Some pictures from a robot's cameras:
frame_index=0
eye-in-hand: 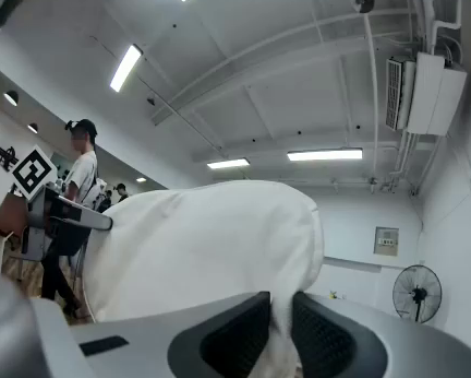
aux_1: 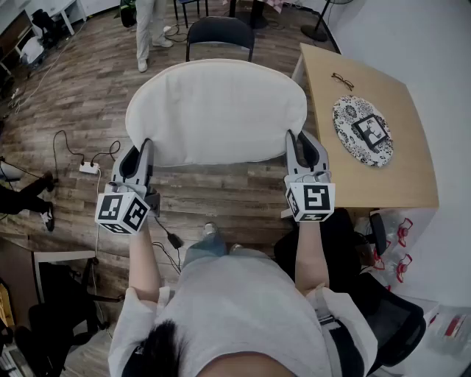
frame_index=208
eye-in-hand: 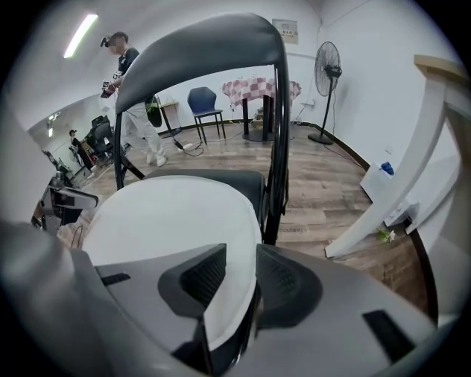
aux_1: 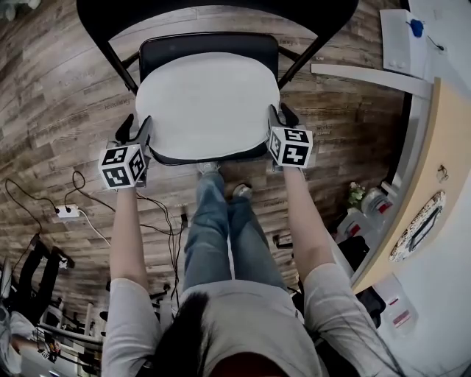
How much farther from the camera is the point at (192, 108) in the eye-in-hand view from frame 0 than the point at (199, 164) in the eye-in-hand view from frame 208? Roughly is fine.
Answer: 2.1m.
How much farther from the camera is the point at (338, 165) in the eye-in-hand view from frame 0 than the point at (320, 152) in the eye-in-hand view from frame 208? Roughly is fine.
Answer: 1.8m.
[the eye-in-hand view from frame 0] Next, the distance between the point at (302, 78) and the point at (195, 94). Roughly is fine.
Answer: Roughly 1.9m.
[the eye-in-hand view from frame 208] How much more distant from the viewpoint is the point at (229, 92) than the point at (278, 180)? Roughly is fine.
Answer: Roughly 0.8m.
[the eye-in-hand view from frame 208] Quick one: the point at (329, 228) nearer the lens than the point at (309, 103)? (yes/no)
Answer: Yes.
